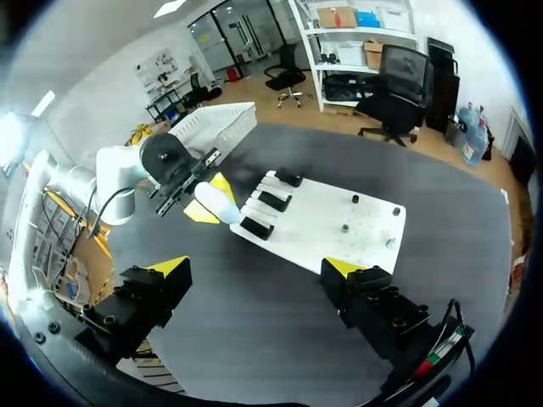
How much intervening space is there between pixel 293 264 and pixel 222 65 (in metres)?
5.247

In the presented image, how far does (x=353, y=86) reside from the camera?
143.1 centimetres

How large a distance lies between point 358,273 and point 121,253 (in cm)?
61.5

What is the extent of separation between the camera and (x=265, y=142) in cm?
49.2

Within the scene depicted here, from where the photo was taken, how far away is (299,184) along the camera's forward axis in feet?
1.098

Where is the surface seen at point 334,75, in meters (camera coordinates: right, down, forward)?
(0.806, -1.343, 1.527)

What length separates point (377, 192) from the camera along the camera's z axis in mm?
285

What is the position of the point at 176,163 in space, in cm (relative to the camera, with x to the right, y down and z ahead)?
(-13.0, -5.2, 24.9)

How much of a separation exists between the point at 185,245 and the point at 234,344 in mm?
233

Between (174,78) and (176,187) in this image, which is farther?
(174,78)

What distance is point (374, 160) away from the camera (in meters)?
0.329

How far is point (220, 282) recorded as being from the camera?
0.286 m

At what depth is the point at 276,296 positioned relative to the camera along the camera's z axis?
0.801 feet

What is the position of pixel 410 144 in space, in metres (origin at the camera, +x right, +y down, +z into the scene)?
(1.339, -0.478, 1.153)

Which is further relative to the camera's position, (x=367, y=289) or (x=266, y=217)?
(x=266, y=217)

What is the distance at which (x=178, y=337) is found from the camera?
0.770ft

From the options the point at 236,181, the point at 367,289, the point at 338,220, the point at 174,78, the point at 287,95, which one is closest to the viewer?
the point at 367,289

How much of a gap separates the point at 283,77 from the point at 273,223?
220.5 centimetres

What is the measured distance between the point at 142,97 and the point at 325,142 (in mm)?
4387

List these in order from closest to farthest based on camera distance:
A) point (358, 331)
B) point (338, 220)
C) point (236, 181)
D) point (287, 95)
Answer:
point (358, 331) < point (338, 220) < point (236, 181) < point (287, 95)

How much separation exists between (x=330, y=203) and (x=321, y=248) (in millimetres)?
87

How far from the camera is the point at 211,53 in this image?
139.90 inches
